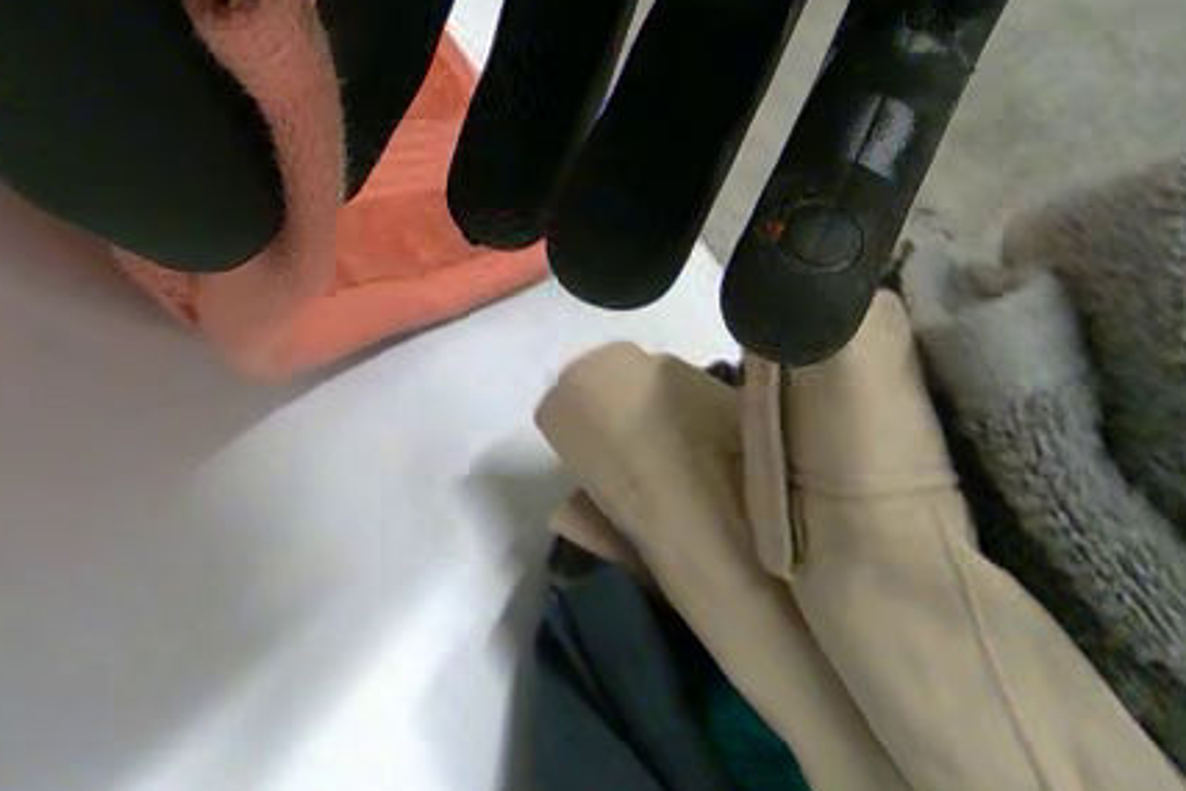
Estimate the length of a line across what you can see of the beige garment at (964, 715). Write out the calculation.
Physical size ≈ 3.7 cm
Endpoints: (896, 758), (1073, 649)
Apparent size = sqrt((1073 - 896)^2 + (758 - 649)^2) = 208 px
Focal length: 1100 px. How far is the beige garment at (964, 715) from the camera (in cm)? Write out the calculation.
Distance from the camera = focal length * physical size / apparent size = 1100 * 3.7 / 208 = 19.6 cm
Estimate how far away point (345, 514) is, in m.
0.256
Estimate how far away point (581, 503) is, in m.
0.262
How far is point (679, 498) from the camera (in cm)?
23.6
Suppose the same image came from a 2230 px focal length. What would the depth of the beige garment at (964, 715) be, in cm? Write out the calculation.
Distance from the camera = focal length * physical size / apparent size = 2230 * 3.7 / 208 = 39.7 cm
